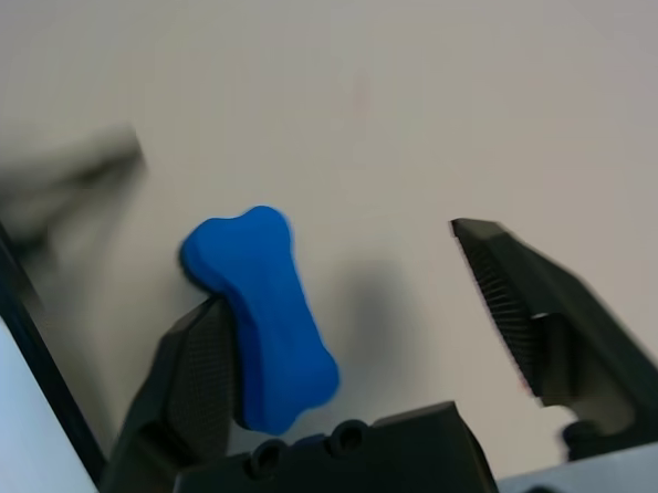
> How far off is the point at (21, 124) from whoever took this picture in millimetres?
about 167 millimeters
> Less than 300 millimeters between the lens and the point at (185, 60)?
yes
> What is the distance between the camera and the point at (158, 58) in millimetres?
about 182 millimeters
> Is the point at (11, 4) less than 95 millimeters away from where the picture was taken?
no
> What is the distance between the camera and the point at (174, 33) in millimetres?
about 184 millimeters
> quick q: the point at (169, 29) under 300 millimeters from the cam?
yes
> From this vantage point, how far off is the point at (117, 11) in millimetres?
about 180 millimeters
